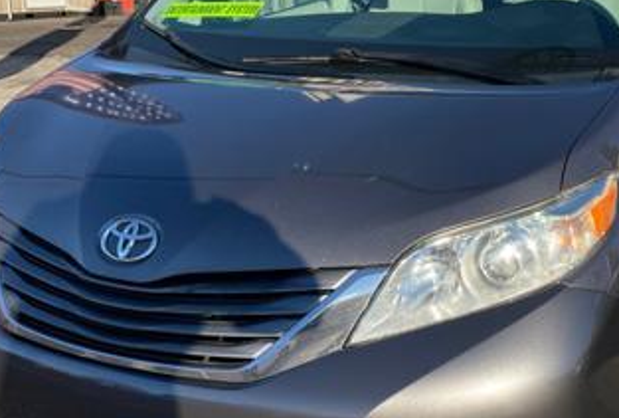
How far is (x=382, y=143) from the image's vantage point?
240cm

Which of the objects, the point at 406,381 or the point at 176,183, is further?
the point at 176,183

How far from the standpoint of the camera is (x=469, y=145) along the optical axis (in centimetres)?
234

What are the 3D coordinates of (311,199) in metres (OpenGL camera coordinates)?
(0.01, 0.02, -2.27)

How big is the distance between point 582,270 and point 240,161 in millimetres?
832

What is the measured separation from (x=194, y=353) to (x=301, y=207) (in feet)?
1.26

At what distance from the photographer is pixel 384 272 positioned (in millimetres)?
2115

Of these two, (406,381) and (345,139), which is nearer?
(406,381)

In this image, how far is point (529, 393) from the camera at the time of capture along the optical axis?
2.00m

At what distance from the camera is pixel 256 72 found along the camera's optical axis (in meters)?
2.98

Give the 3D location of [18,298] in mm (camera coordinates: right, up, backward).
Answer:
(-666, -205, -2442)

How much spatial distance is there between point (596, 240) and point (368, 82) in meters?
0.86

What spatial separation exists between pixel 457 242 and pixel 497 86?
0.66m

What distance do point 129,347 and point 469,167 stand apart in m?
0.83

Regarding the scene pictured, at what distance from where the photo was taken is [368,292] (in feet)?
6.90

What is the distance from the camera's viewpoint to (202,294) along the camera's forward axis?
220cm

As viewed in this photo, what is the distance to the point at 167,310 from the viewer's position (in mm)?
2217

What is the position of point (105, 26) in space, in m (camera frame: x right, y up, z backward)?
(-3.36, 3.02, -17.48)

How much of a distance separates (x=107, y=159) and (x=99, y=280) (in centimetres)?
38

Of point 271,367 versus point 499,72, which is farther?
point 499,72

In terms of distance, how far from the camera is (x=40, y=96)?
3047mm
